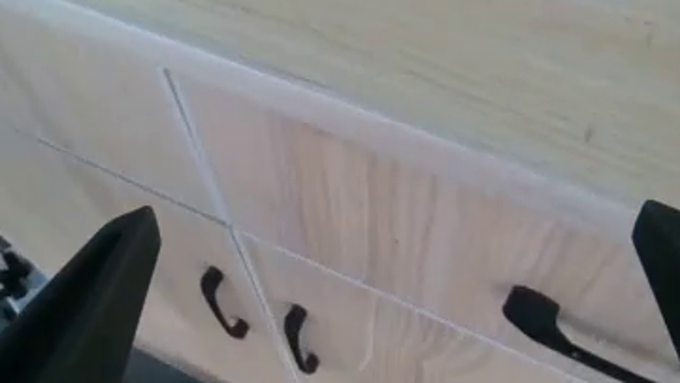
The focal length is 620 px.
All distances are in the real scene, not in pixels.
<question>How far is the point at (243,155) to the point at (353,212)? No need to be exact.</question>
<answer>Just about 6 centimetres.</answer>
<question>What distance is the point at (387,49) from the camera at? No need to be exact.</question>
<answer>That's 24 centimetres.</answer>
<question>distance from camera to the point at (74,165)? No need to be exact.</question>
<answer>About 42 centimetres from the camera.</answer>
<question>Is it the case that the point at (296,380) is closer to the camera than the point at (398,82)? (yes/no)</question>
<answer>No</answer>
<question>For this image, determine the depth of the point at (605,123). No need to be exact.</question>
<answer>Around 23 centimetres.</answer>
